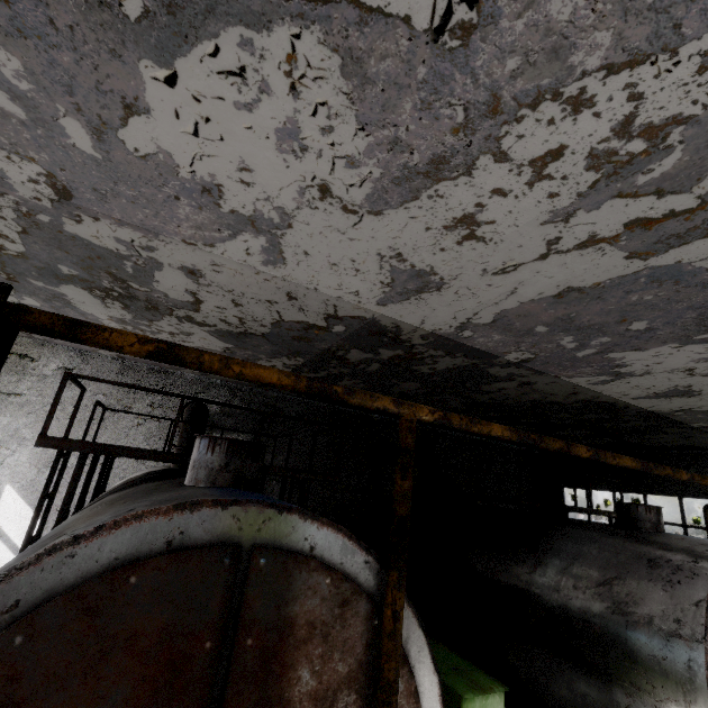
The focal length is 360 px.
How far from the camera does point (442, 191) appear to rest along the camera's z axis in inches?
149

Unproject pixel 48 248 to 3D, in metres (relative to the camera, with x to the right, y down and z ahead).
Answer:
(-5.01, -1.73, 5.93)

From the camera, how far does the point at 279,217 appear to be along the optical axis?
4.49 metres

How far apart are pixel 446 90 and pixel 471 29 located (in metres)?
0.41

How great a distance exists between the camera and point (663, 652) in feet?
15.6

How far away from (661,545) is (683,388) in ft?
14.4

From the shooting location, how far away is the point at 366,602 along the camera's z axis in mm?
2581

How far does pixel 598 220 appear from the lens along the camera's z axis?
390cm

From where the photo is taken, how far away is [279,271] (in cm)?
570

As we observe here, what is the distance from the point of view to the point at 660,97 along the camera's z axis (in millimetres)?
2687

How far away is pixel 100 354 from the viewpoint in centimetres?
1208

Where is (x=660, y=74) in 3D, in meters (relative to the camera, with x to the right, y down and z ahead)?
(2.17, -1.98, 2.55)

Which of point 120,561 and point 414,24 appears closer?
point 120,561

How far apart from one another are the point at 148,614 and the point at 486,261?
4.85 meters

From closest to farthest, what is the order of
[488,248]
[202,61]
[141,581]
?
1. [141,581]
2. [202,61]
3. [488,248]

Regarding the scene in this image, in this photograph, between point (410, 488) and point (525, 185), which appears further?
point (525, 185)

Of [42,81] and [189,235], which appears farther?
[189,235]

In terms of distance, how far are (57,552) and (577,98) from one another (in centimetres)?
455

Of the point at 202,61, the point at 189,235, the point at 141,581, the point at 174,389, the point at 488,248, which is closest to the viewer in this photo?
the point at 141,581

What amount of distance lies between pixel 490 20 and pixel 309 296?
447 cm

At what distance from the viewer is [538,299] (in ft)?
18.2

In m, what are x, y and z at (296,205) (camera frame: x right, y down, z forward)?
(-0.68, -1.75, 4.25)

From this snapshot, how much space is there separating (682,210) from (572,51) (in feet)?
7.35
